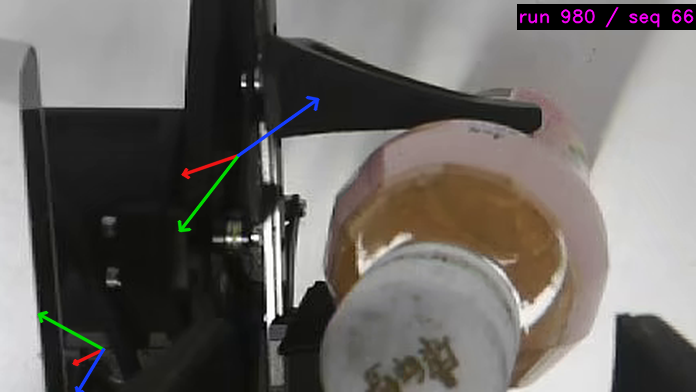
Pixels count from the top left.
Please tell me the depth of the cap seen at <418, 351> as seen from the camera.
0.112 meters.
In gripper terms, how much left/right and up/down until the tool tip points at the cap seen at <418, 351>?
0.001 meters left; 0.009 meters up.
